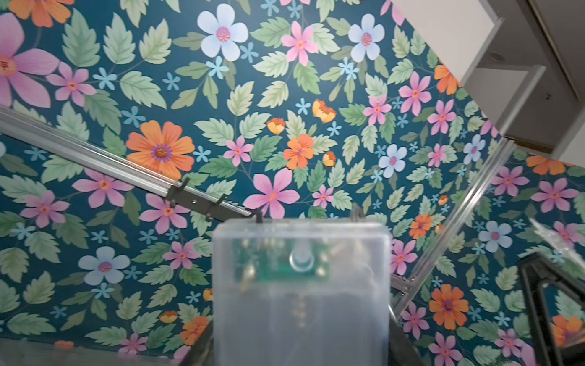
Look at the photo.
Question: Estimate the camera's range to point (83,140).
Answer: It's roughly 512 mm from the lens.

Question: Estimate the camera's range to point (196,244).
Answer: It's roughly 660 mm from the lens.

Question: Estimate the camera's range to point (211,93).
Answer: It's roughly 550 mm from the lens.

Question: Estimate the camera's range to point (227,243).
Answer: It's roughly 82 mm from the lens.

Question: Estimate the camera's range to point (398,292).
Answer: It's roughly 938 mm from the lens.

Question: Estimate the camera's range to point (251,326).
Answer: It's roughly 84 mm from the lens.

